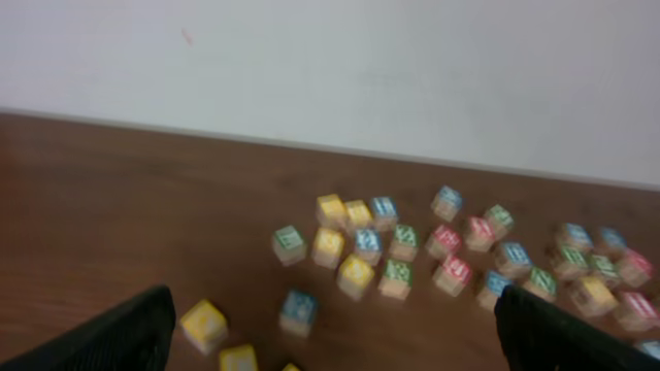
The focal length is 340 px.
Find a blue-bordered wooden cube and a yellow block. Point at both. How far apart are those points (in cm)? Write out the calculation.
Blue-bordered wooden cube: at (448, 201), depth ≈ 51.1 cm
Yellow block: at (237, 357), depth ≈ 30.7 cm
Gap in the image plane ≈ 29.6 cm
Depth gap = 51.1 - 30.7 = 20.4 cm
Total distance = √(gap in the image plane² + depth gap²) = √(29.6² + 20.4²) = 35.9 cm
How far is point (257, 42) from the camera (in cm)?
48.8
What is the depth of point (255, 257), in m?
0.42
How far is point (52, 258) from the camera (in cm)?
38.2
